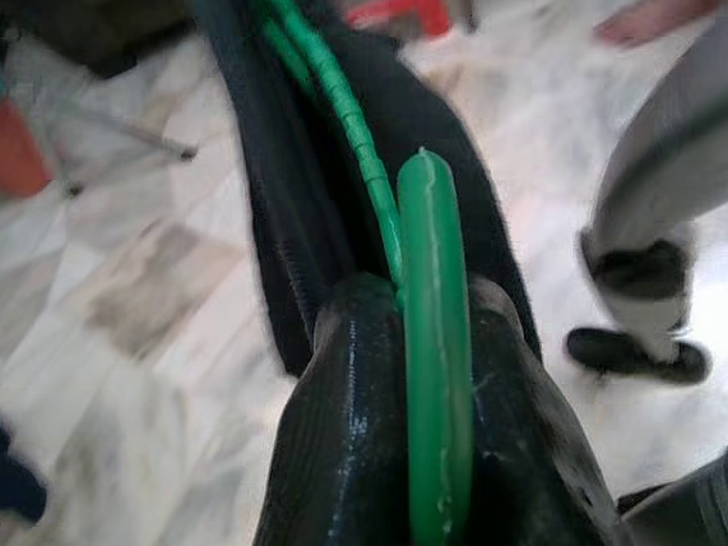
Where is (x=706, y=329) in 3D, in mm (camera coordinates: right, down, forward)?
(512, 85, 756)

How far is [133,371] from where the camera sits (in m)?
1.09

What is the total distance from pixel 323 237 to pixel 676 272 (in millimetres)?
460

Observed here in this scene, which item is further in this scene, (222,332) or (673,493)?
(222,332)

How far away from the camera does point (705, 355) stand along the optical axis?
738 millimetres

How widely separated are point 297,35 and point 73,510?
3.797ft

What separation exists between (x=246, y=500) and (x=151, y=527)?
192mm

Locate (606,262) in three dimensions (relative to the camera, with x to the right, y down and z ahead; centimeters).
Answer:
(23.2, -1.0, 48.7)

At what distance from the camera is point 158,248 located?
3.985 ft

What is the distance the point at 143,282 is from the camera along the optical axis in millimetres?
1186

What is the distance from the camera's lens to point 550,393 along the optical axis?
6.4cm

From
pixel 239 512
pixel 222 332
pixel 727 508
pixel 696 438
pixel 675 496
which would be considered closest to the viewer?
pixel 727 508

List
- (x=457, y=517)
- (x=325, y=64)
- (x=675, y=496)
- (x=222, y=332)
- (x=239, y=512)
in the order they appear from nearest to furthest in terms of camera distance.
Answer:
(x=457, y=517) → (x=325, y=64) → (x=675, y=496) → (x=239, y=512) → (x=222, y=332)

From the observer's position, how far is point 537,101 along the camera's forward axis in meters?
1.04

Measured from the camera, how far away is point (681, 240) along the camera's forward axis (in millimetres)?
446

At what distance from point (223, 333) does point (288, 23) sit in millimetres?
998

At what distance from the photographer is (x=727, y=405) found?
2.317ft

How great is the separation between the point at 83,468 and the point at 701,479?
3.544 feet

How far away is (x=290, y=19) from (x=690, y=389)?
2.686 ft

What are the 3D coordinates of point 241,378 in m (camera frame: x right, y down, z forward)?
(-0.235, 0.201, 0.997)

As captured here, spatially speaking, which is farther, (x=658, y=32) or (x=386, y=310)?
(x=658, y=32)

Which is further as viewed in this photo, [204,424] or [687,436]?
[204,424]

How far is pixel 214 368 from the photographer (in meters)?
1.03
